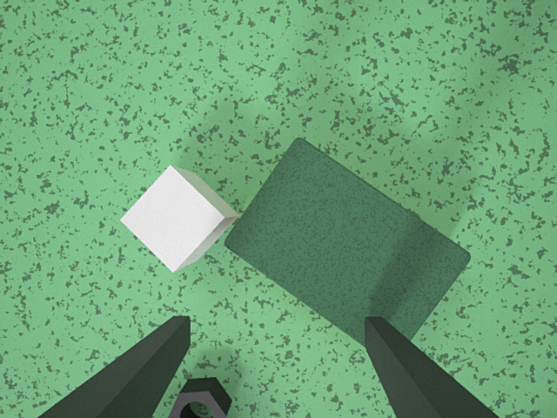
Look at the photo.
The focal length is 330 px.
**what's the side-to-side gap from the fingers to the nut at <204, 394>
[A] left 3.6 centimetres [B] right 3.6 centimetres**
A

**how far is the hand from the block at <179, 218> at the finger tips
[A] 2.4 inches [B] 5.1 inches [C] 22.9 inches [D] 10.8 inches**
A

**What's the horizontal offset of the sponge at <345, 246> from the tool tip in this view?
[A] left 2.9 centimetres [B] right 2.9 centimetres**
B

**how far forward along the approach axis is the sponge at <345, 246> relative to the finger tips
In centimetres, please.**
0.7 centimetres.

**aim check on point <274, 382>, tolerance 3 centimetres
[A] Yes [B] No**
B

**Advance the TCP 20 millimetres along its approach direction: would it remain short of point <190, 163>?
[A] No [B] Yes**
B

